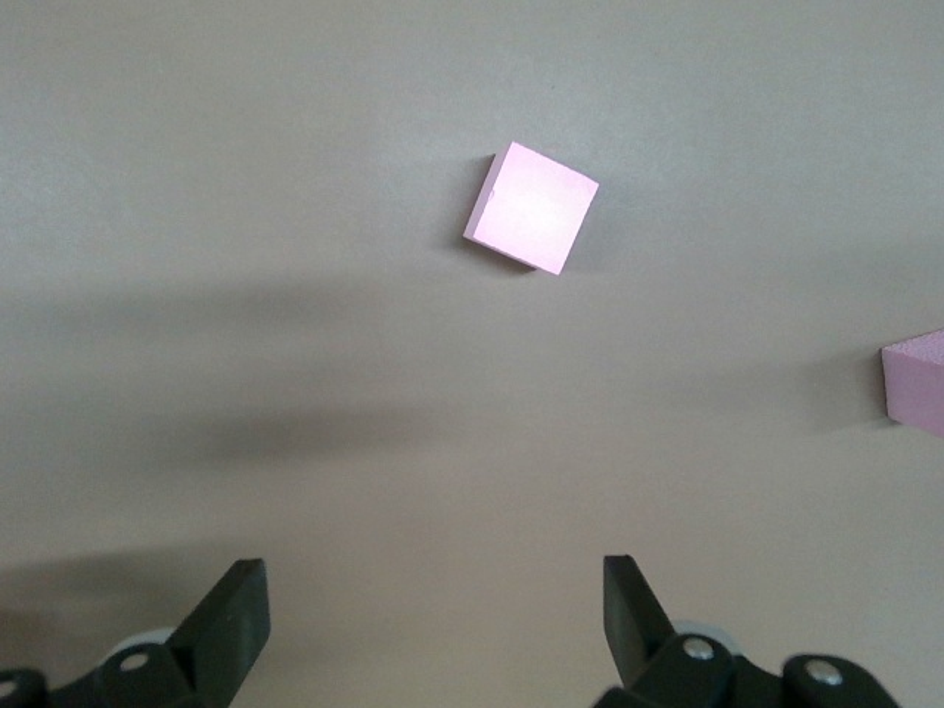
The gripper must shift which way to line up with the purple block at x=912, y=362, left or right? Reply in plain English.
Should be right.
Determine the axial distance between the fingertips and the purple block at x=912, y=362. Answer in cm. No need to be exact. Reply in plain English.
27 cm in the pointing direction.
